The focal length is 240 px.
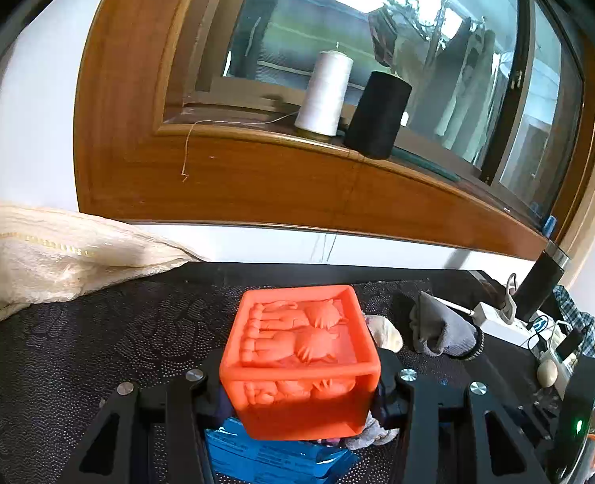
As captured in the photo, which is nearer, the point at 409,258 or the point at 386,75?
the point at 386,75

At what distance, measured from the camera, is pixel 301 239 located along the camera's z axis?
32.2 centimetres

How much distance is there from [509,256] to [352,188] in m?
0.658

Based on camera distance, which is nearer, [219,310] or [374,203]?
[219,310]

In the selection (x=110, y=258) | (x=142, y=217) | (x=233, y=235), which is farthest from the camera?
(x=233, y=235)

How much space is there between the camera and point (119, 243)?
0.722 feet

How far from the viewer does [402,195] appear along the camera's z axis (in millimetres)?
317

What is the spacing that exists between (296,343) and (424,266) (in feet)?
1.405

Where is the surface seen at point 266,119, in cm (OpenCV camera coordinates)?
(-3.8, -15.1, 27.0)

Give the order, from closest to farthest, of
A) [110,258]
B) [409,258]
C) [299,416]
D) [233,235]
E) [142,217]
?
[299,416] < [110,258] < [142,217] < [233,235] < [409,258]

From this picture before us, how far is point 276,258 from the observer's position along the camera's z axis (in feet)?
1.073

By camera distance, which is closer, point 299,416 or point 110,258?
point 299,416

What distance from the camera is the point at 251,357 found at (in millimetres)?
77

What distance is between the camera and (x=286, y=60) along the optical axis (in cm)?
34.7

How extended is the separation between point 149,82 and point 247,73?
21.4 cm

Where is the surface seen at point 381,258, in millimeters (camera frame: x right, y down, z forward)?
(137, 25, 382)

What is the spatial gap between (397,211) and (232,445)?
33.6 centimetres

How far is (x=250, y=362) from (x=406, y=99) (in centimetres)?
30.2

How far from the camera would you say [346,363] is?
0.073 meters

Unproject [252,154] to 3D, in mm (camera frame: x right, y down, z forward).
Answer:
(-46, -90, 238)

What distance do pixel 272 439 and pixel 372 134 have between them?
0.291m

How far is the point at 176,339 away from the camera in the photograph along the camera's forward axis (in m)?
0.186

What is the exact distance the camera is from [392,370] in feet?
0.254
